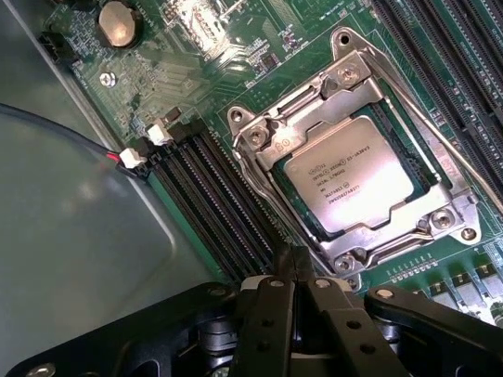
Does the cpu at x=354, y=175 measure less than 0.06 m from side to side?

Yes.

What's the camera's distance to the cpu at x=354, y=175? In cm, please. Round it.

15

